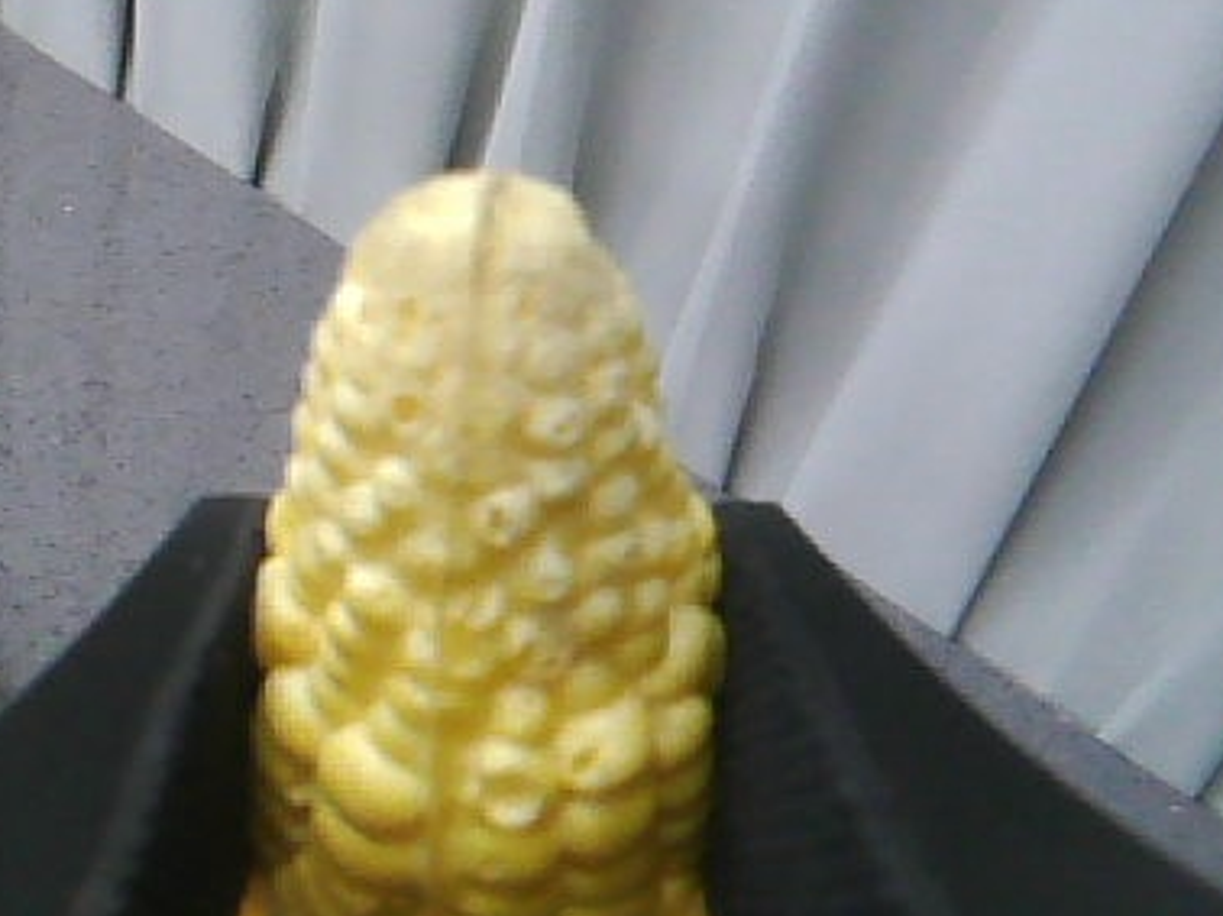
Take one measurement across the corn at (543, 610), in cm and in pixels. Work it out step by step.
True size ≈ 3.0 cm
Opposite edges: (257, 610), (710, 610)
Apparent size = 710 − 257 = 453 px
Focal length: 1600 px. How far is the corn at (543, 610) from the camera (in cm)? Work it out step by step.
Depth = focal length × true size / apparent size = 1600 × 3.0 / 453 = 10.6 cm
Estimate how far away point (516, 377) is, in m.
0.100
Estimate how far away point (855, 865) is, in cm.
7.6
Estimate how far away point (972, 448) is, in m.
0.716
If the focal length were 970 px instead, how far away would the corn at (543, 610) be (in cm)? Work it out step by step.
Depth = focal length × true size / apparent size = 970 × 3.0 / 453 = 6.4 cm
